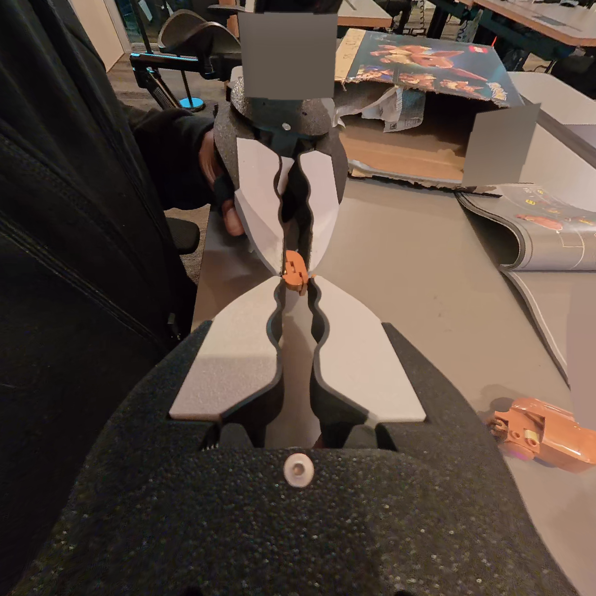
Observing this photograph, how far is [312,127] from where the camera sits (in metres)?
0.178

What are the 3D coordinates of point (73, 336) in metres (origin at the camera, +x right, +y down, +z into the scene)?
(-0.121, 0.021, 0.135)

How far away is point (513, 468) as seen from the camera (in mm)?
169

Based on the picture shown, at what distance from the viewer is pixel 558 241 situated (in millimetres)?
237

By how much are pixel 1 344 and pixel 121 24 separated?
4.428 meters

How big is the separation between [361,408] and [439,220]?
310 mm

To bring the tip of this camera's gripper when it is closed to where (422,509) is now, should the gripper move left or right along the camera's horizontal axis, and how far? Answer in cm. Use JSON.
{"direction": "right", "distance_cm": 2.3}

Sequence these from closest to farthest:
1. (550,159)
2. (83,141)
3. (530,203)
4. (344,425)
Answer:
1. (344,425)
2. (83,141)
3. (530,203)
4. (550,159)

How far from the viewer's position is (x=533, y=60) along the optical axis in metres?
2.835

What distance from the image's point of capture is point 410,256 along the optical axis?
0.885 feet

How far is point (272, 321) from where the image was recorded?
9.6cm

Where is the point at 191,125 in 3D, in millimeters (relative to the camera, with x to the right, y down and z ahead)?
(-99, -160, 233)

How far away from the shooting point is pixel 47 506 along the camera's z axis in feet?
0.386

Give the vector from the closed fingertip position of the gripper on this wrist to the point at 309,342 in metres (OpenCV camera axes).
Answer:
(0.010, 0.047, 0.068)

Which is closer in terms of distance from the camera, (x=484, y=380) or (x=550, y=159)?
(x=484, y=380)

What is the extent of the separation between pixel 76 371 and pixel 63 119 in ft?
0.475

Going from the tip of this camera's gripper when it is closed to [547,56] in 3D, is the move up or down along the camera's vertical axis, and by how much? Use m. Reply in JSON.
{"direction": "up", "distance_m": 1.569}

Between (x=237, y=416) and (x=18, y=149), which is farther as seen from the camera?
(x=18, y=149)

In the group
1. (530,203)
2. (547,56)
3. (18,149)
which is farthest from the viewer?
(547,56)

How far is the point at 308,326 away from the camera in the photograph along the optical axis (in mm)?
220

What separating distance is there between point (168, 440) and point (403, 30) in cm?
523.0

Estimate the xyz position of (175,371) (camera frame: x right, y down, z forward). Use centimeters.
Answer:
(-3.6, 2.2, 7.4)

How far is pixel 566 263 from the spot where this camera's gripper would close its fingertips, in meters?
0.279

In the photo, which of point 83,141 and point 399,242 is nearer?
point 83,141

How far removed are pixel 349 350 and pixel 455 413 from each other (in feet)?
0.106

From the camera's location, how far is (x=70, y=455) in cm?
12.8

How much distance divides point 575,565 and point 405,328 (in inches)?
6.38
